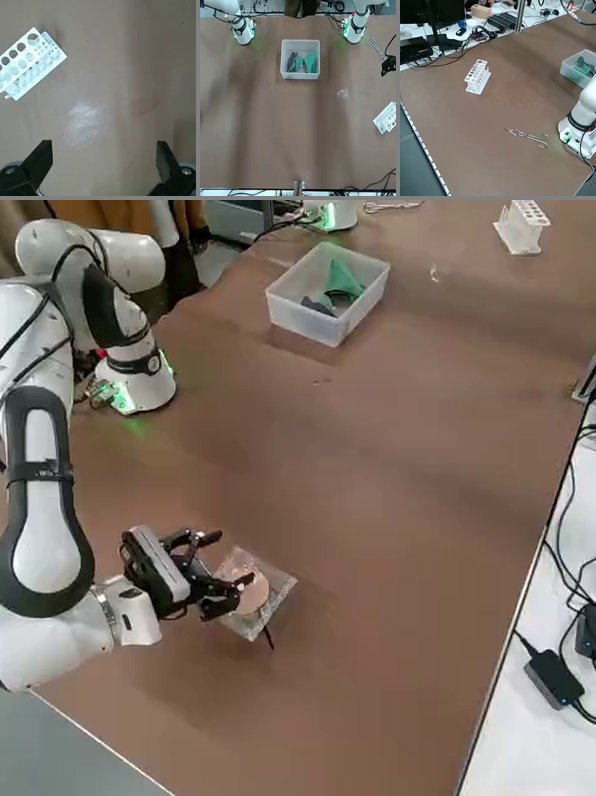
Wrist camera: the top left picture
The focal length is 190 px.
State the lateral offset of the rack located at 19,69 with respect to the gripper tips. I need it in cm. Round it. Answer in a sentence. Relative to the jaws, the side-to-side position of the rack located at 19,69 is 25 cm left.
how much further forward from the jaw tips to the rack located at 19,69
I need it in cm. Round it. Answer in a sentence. The forward distance from the fingertips along the approach axis to the rack located at 19,69 is 33 cm.
